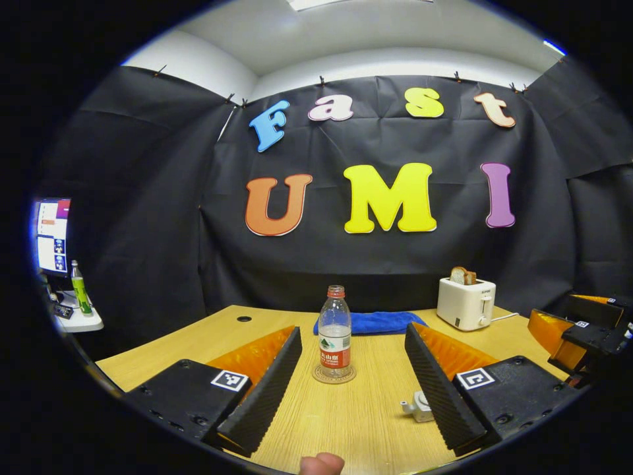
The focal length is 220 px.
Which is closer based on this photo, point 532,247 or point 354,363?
point 354,363

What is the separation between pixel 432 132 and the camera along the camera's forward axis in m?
0.72

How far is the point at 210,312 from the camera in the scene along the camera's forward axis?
0.86 metres

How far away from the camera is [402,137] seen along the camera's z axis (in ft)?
2.48

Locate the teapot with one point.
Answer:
(419, 407)

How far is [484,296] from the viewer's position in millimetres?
407

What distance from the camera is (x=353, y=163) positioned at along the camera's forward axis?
79.9cm

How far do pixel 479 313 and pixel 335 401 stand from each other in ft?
1.48

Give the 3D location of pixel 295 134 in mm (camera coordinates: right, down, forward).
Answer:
(-126, -558, 910)

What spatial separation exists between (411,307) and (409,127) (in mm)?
859

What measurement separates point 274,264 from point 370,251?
0.38m

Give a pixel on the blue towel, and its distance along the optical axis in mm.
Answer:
(368, 322), 555 mm

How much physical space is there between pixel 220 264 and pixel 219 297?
0.568ft

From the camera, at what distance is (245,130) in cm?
100.5

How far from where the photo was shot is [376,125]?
0.79 m

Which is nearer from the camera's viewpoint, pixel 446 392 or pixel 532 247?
pixel 446 392

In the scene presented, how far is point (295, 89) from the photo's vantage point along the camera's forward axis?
0.97 meters

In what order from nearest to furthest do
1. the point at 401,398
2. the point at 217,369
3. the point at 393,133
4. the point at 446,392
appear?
the point at 446,392
the point at 217,369
the point at 401,398
the point at 393,133

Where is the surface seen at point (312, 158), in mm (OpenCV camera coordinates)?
(-31, -393, 866)

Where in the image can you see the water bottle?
(335, 330)
